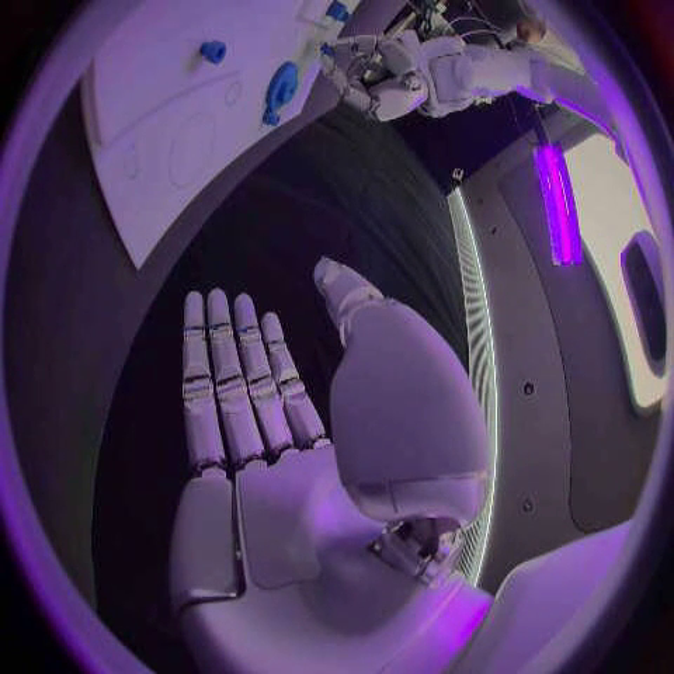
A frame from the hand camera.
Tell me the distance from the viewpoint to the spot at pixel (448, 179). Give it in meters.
Approximately 2.177 meters.
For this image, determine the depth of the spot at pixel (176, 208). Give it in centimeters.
Approximately 14.2 centimeters.
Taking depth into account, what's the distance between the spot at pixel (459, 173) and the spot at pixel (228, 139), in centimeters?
323.4 centimeters or so.
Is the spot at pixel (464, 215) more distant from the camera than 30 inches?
Yes.
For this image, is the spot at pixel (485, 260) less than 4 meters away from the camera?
Yes.
